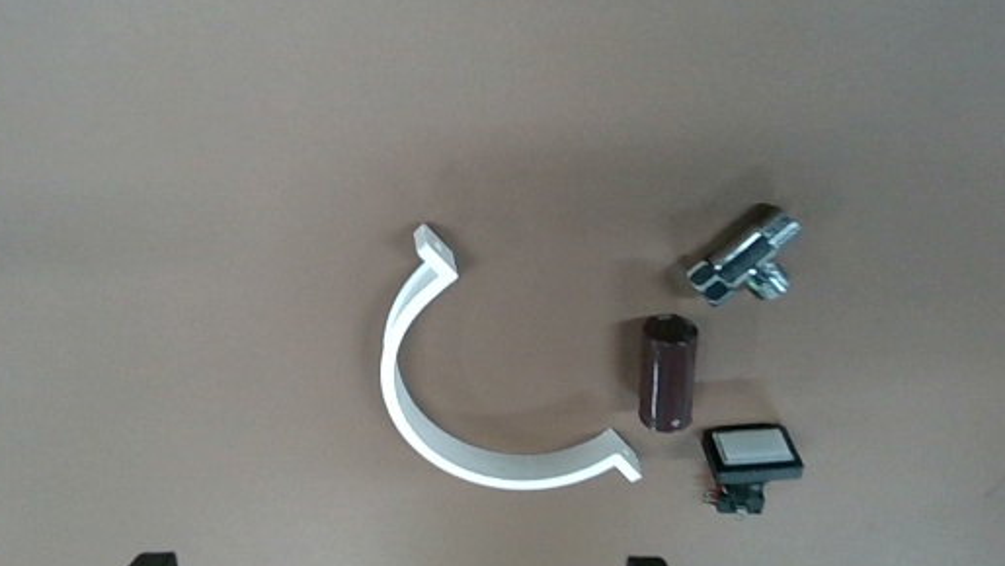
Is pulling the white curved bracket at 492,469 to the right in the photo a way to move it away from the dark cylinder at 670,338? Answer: No
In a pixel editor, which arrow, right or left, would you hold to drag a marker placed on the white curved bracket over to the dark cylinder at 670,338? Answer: Right
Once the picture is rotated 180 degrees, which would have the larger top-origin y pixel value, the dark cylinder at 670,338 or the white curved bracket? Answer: The dark cylinder
